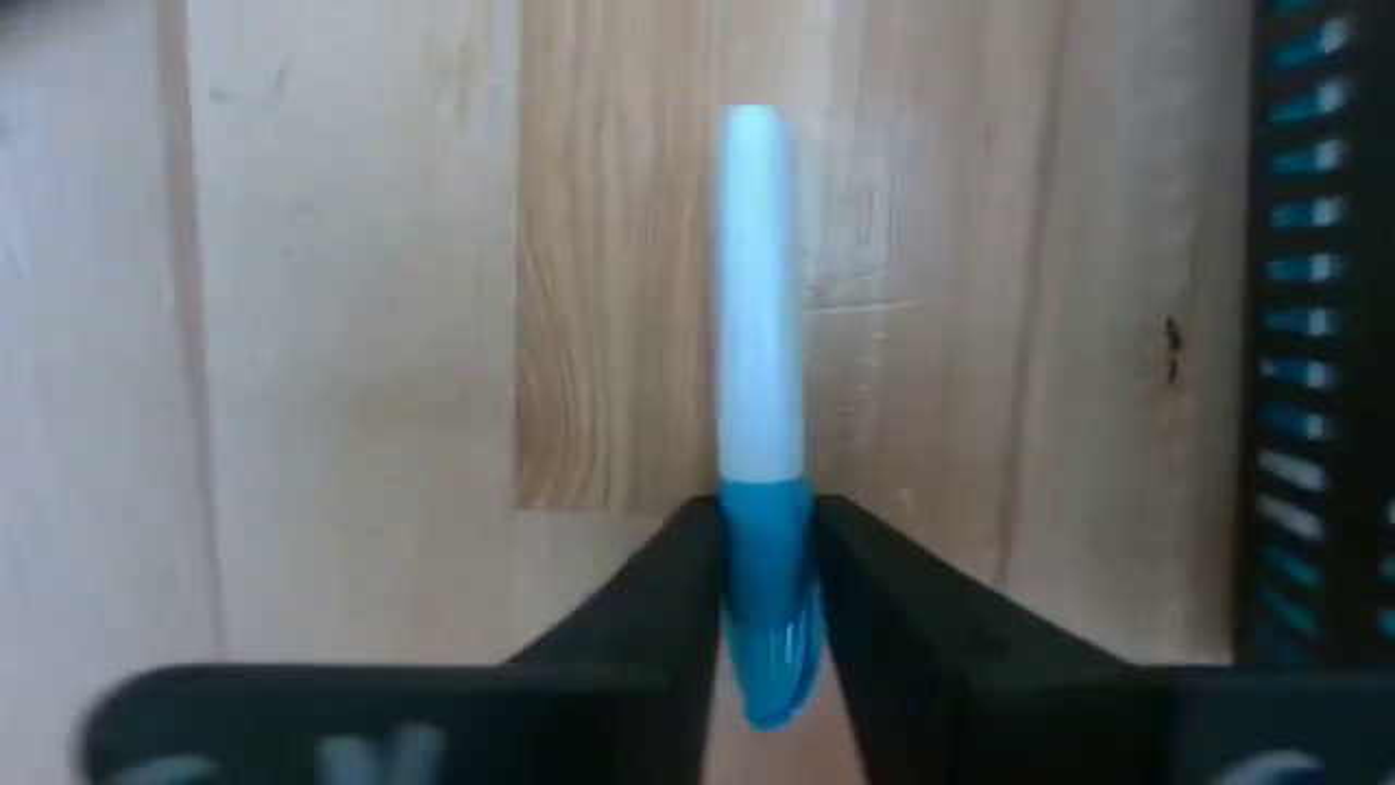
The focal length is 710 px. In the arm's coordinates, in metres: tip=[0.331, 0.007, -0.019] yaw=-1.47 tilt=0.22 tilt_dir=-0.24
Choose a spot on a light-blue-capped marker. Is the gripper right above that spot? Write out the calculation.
Light-blue-capped marker: at (763, 491)
Where the gripper would land: (767, 514)
Gap right in the image ≈ -0.003 m
Gap up in the image ≈ 0.008 m
Image right, in the arm's axes = (cos(yaw), sin(yaw)) = (cos(-1.47), sin(-1.47)) = (0.101, -0.995)
Image up, in the arm's axes = (-sin(yaw), cos(yaw)) = (0.995, 0.101)
Move = gap right × image right + gap up × image up = -0.003 × (0.101, -0.995) + 0.008 × (0.995, 0.101) = (0.008, 0.004) m
Goal = tip + move = (0.331, 0.007) + (0.008, 0.004) = (0.339, 0.011) m
Distance to move = √(0.008² + 0.004²) = 0.009 m
Lined up (within 0.02 m)? 0.009 < 0.02, so yes
